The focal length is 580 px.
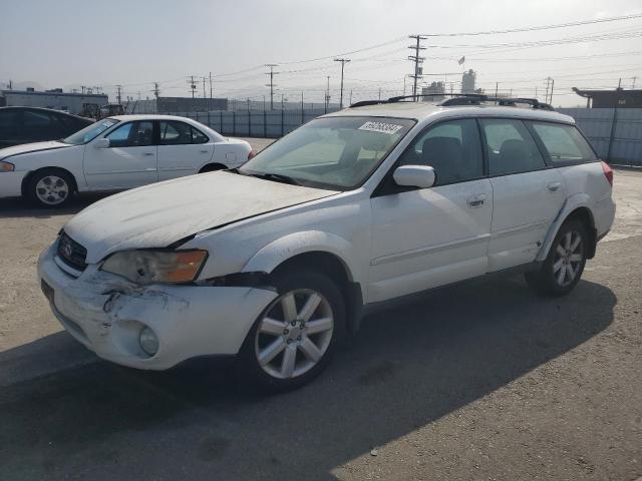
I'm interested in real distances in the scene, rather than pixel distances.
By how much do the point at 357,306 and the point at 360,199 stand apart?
671 millimetres

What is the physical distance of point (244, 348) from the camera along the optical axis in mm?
3133

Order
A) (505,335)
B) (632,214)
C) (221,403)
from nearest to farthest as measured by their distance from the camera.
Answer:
(221,403) < (505,335) < (632,214)

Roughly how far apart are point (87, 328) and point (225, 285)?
2.54ft

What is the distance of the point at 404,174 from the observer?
3.64 m

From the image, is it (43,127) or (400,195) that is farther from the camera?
(43,127)

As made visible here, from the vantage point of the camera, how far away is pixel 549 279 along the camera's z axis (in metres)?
5.08

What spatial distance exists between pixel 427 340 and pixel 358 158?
1.45 meters

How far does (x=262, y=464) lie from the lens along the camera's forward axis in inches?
108

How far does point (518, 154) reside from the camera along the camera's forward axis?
4.71 metres

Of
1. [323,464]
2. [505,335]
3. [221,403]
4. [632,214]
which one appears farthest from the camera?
[632,214]

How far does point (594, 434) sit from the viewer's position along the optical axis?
3098 mm

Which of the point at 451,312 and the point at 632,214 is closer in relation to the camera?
the point at 451,312

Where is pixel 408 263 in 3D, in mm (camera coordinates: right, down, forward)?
(591, 152, 3877)

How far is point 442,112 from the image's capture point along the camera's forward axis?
4234mm

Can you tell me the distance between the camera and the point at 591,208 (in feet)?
17.1

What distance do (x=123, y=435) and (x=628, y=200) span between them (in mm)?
11403

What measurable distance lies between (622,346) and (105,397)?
359 cm

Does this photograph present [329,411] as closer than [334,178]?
Yes

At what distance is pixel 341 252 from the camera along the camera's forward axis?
3.45m

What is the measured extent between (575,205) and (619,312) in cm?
98

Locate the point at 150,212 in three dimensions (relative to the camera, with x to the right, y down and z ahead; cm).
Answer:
(-103, -17, 349)

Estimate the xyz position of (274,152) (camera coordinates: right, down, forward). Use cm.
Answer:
(-38, -72, 469)
